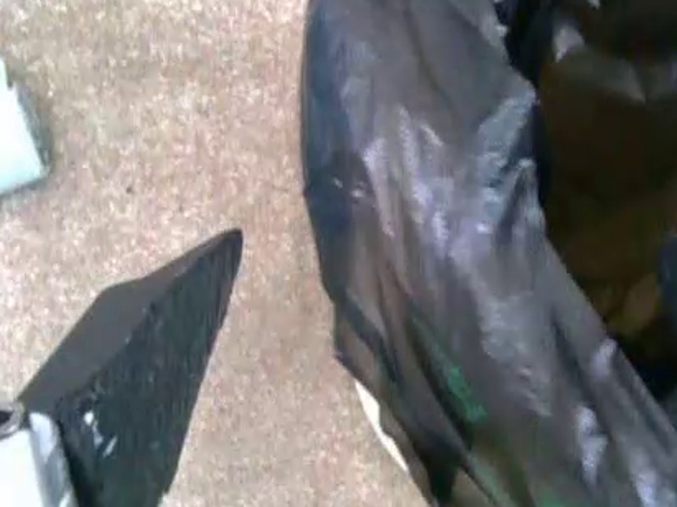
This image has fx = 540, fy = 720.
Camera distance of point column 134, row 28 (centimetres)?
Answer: 43.1
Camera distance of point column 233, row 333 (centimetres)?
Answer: 36.7
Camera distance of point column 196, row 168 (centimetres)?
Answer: 41.0
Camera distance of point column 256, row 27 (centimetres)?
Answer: 44.9
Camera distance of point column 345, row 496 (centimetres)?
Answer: 34.9
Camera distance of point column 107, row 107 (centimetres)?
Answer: 41.2
